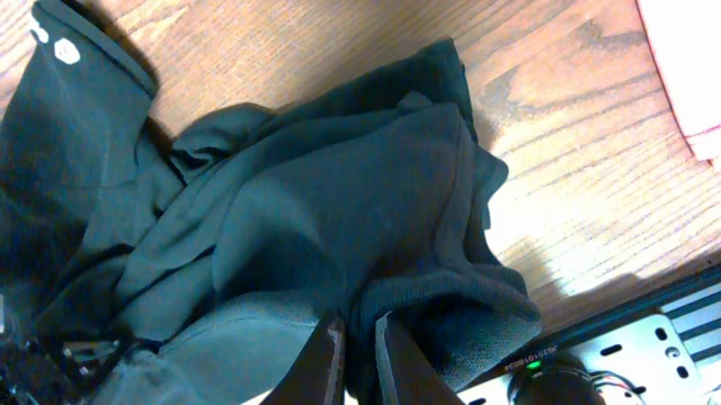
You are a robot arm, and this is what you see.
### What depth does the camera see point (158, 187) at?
32.3 cm

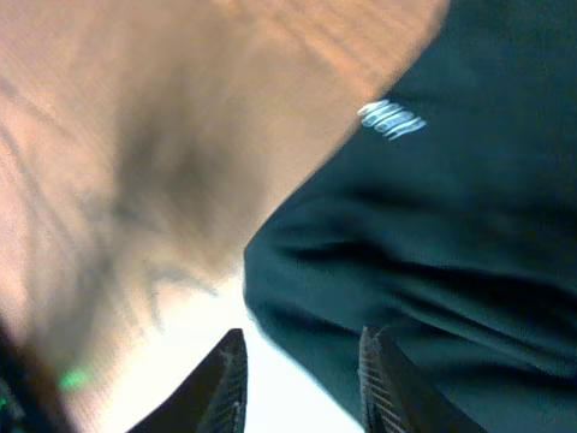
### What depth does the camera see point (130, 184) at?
35.0 cm

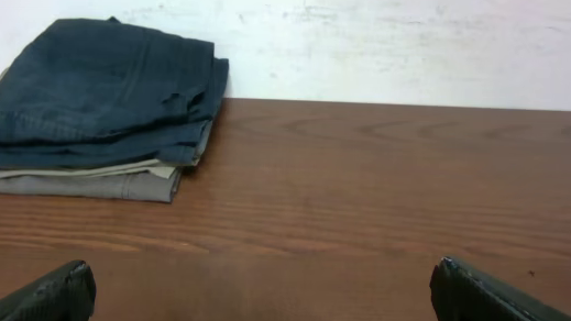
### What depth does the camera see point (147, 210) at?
35.7 cm

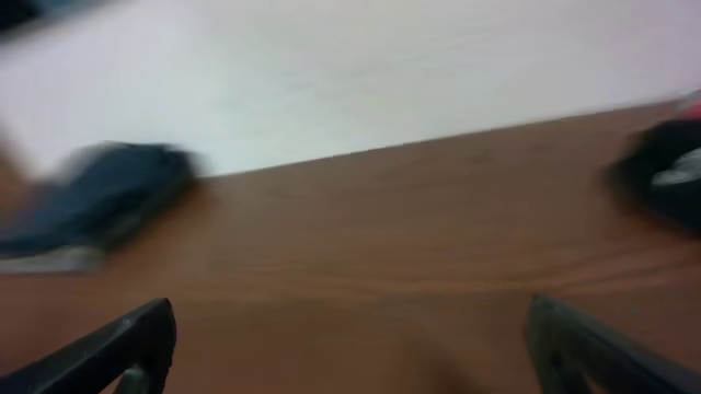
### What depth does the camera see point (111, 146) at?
79.8 cm

